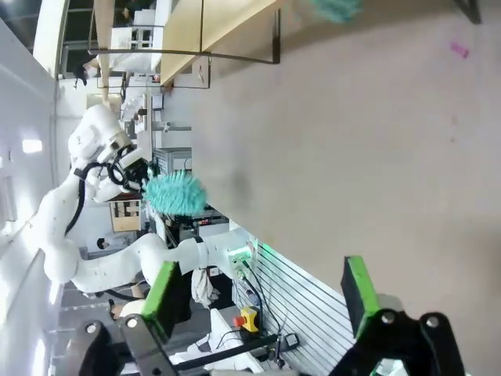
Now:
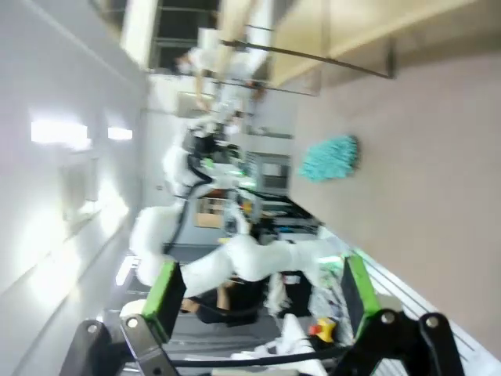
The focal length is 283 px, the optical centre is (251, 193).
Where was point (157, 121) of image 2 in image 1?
[67, 127]
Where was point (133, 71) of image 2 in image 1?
[41, 79]
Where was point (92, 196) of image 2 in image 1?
[11, 216]
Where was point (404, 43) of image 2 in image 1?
[288, 25]
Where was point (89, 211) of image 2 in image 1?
[9, 232]
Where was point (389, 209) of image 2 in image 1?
[283, 197]
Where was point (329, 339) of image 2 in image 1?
[254, 329]
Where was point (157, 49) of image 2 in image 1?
[66, 54]
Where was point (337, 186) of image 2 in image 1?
[233, 178]
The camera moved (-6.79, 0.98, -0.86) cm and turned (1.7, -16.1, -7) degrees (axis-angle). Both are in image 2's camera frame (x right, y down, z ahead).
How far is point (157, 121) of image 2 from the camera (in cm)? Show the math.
In image 1: (67, 127)
Lens distortion: too large to triangulate
Depth by eye ~ 564.9 cm
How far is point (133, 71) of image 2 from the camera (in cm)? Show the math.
In image 1: (41, 79)
Lens distortion: too large to triangulate
Depth by eye ~ 453.5 cm
